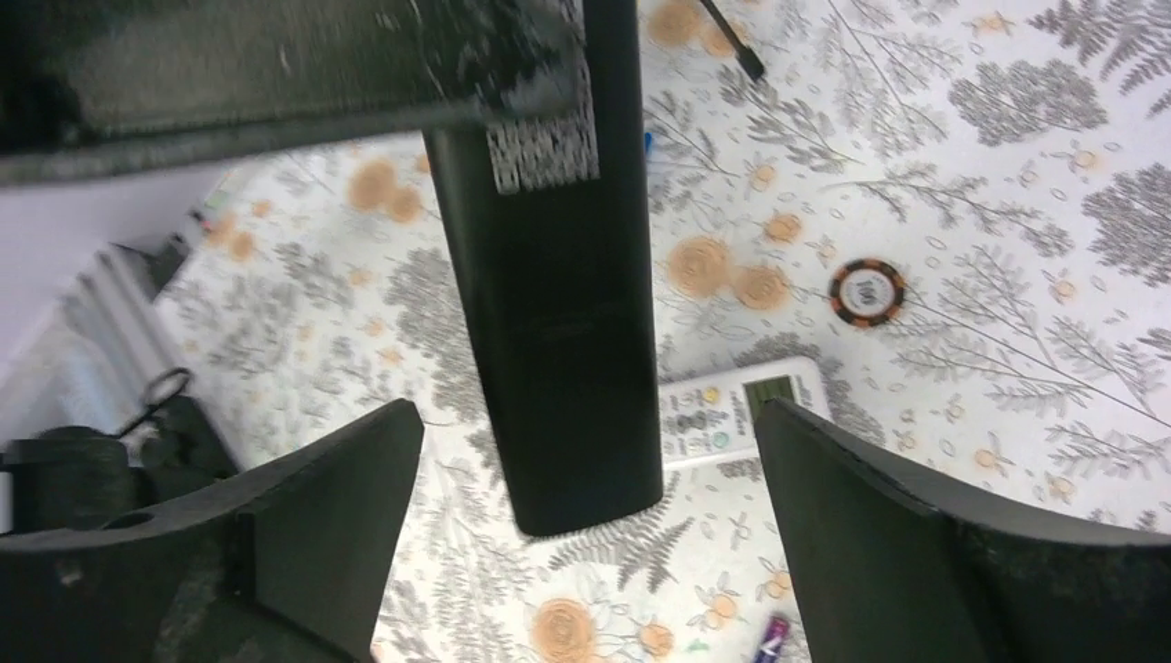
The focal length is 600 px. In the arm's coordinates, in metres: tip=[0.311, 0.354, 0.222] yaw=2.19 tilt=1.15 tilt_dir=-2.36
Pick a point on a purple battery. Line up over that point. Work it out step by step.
Purple battery: pixel (778, 625)
Going straight down, the gripper lands at: (587, 411)
Error right in the image ≈ 0.027 m
Error up in the image ≈ -0.091 m
Image right, in the arm's axes = (cos(yaw), sin(yaw)) = (cos(2.19), sin(2.19)) = (-0.580, 0.814)
Image up, in the arm's axes = (-sin(yaw), cos(yaw)) = (-0.814, -0.580)
Move = error right · image right + error up · image up = 0.027 · (-0.580, 0.814) + (-0.091) · (-0.814, -0.580) = (0.058, 0.075) m
Target = tip + move = (0.311, 0.354) + (0.058, 0.075) = (0.369, 0.429) m
Length of the move = √(0.058² + 0.075²) = 0.095 m
Lined up already (within 0.02 m)? 0.095 ≥ 0.02, so no
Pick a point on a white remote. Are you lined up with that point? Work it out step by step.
White remote: pixel (709, 406)
Going straight down, the gripper lands at: (587, 411)
Error right in the image ≈ 0.000 m
Error up in the image ≈ 0.024 m
Image right, in the arm's axes = (cos(yaw), sin(yaw)) = (cos(2.19), sin(2.19)) = (-0.580, 0.814)
Image up, in the arm's axes = (-sin(yaw), cos(yaw)) = (-0.814, -0.580)
Move = error right · image right + error up · image up = 0.000 · (-0.580, 0.814) + 0.024 · (-0.814, -0.580) = (-0.020, -0.014) m
Target = tip + move = (0.311, 0.354) + (-0.020, -0.014) = (0.291, 0.340) m
Length of the move = √((-0.020)² + (-0.014)²) = 0.024 m
Lined up (within 0.02 m)? 0.024 ≥ 0.02, so no
